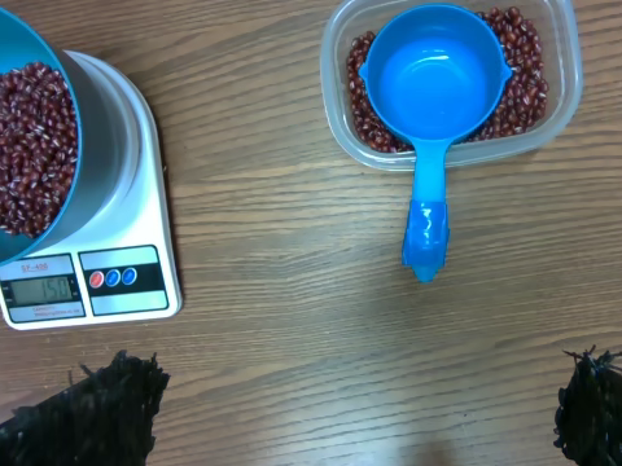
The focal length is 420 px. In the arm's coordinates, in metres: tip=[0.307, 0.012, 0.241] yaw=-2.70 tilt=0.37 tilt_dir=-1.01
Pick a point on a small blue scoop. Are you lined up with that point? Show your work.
Small blue scoop: at (436, 73)
Where the gripper would land: (382, 256)
Gap right in the picture: about 0.038 m
Gap up in the picture: about 0.136 m
Picture right, in the arm's axes = (cos(yaw), sin(yaw)) = (cos(-2.70), sin(-2.70)) = (-0.904, -0.427)
Picture up, in the arm's axes = (-sin(yaw), cos(yaw)) = (0.427, -0.904)
Move = gap right * picture right + gap up * picture up = 0.038 * (-0.904, -0.427) + 0.136 * (0.427, -0.904) = (0.024, -0.139) m
Target = tip + move = (0.307, 0.012) + (0.024, -0.139) = (0.331, -0.127) m
Length of the move = sqrt(0.024^2 + (-0.139)^2) = 0.141 m
Lined up (within 0.02 m)? 0.141 >= 0.02, so no
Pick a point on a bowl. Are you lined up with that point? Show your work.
Bowl: at (559, 30)
Where the gripper would land: (382, 256)
Gap right in the picture: about 0.111 m
Gap up in the picture: about 0.152 m
Picture right, in the arm's axes = (cos(yaw), sin(yaw)) = (cos(-2.70), sin(-2.70)) = (-0.904, -0.427)
Picture up, in the arm's axes = (-sin(yaw), cos(yaw)) = (0.427, -0.904)
Move = gap right * picture right + gap up * picture up = 0.111 * (-0.904, -0.427) + 0.152 * (0.427, -0.904) = (-0.035, -0.185) m
Target = tip + move = (0.307, 0.012) + (-0.035, -0.185) = (0.272, -0.173) m
Length of the move = sqrt((-0.035)^2 + (-0.185)^2) = 0.188 m
Lined up (within 0.02 m)? 0.188 >= 0.02, so no
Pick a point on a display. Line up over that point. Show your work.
Display: at (43, 290)
Where the gripper would land: (382, 256)
Gap right in the picture: about -0.281 m
Gap up in the picture: about -0.030 m
Picture right, in the arm's axes = (cos(yaw), sin(yaw)) = (cos(-2.70), sin(-2.70)) = (-0.904, -0.427)
Picture up, in the arm's axes = (-sin(yaw), cos(yaw)) = (0.427, -0.904)
Move = gap right * picture right + gap up * picture up = -0.281 * (-0.904, -0.427) + (-0.030) * (0.427, -0.904) = (0.241, 0.147) m
Target = tip + move = (0.307, 0.012) + (0.241, 0.147) = (0.548, 0.159) m
Length of the move = sqrt(0.241^2 + 0.147^2) = 0.282 m
Lined up to begin with (within 0.02 m)? 0.282 >= 0.02, so no
